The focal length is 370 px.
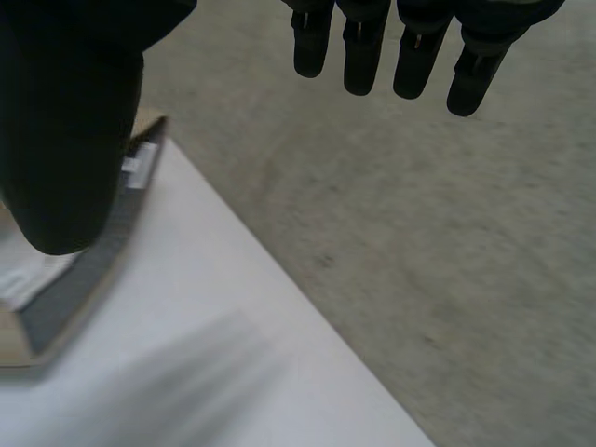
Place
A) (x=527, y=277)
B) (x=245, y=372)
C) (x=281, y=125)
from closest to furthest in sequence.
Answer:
(x=245, y=372) < (x=527, y=277) < (x=281, y=125)

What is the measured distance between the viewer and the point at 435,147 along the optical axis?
543 millimetres

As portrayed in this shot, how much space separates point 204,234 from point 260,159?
7.33 inches

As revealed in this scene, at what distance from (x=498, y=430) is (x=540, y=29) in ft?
1.84

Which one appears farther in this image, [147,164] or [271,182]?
[271,182]

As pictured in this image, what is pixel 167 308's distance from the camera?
0.40m

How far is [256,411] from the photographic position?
37.1 cm

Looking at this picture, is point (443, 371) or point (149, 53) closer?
point (443, 371)

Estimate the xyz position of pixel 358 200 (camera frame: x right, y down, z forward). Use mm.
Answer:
(103, -32, 597)

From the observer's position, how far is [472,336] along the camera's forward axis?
0.54 metres

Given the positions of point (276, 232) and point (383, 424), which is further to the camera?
point (276, 232)

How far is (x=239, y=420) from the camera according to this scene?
348mm

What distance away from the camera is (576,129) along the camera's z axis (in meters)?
0.46

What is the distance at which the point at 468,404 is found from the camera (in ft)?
1.79

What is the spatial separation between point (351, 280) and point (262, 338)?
201 millimetres

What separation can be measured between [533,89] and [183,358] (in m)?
0.54

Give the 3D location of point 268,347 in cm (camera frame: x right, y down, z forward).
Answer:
(-3.3, 16.1, 46.3)

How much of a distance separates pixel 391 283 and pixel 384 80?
1.045 feet

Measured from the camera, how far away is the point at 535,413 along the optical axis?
0.51 m

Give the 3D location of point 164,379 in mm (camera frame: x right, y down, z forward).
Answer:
(-119, 146, 334)

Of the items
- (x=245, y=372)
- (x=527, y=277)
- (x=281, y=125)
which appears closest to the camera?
(x=245, y=372)

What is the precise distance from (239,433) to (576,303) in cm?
45.6

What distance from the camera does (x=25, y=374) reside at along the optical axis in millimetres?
297
